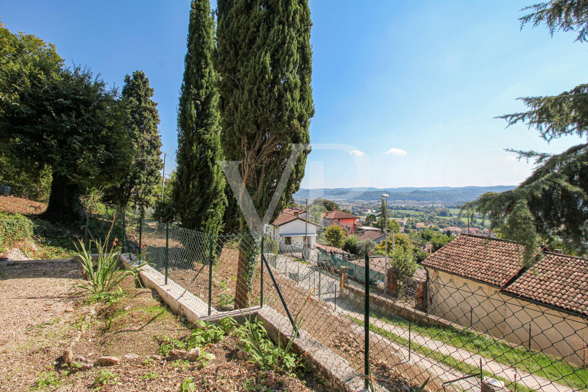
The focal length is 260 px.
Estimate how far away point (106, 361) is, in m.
2.504
